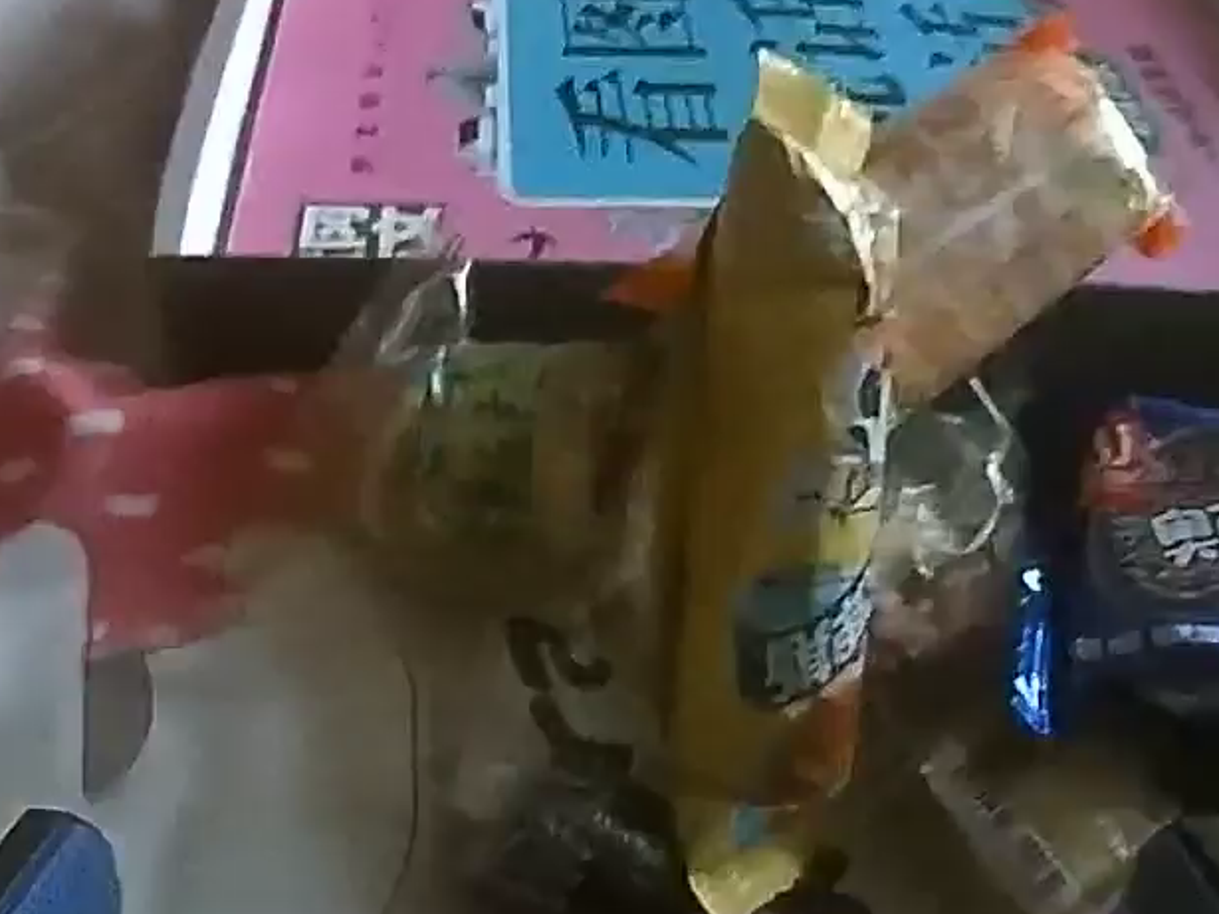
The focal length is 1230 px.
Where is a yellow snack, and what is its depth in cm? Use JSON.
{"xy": [779, 363], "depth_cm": 15.4}
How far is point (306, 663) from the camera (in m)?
0.182
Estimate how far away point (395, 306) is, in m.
0.189
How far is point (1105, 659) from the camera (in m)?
0.168
